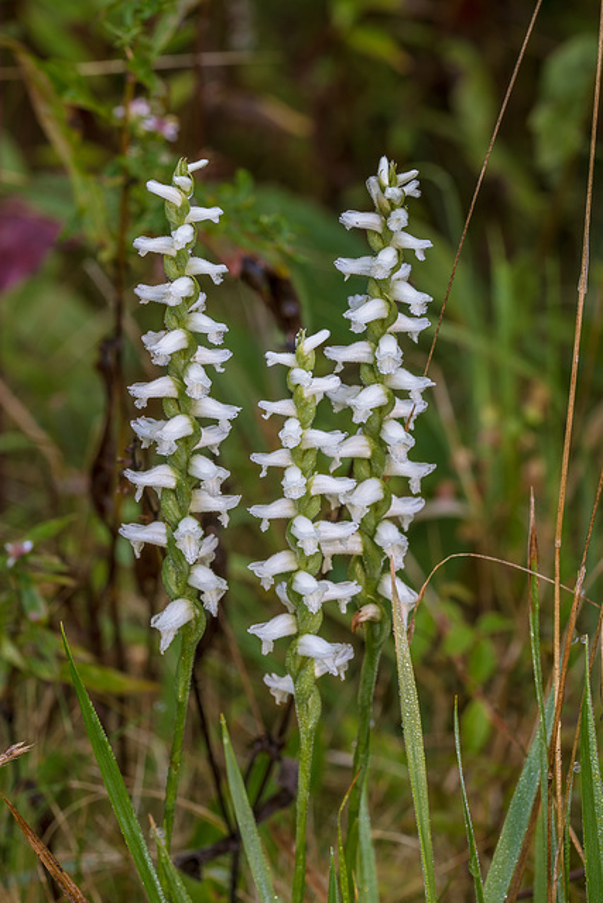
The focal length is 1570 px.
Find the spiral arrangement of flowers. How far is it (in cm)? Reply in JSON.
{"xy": [184, 414], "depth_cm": 35.3}
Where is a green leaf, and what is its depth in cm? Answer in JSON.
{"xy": [247, 824], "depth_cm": 36.7}
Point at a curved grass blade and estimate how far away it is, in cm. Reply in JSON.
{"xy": [517, 819], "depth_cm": 37.4}
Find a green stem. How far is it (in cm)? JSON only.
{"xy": [363, 731], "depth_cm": 37.5}
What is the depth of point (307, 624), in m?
0.355
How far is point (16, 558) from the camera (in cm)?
45.8
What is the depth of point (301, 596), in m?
0.353
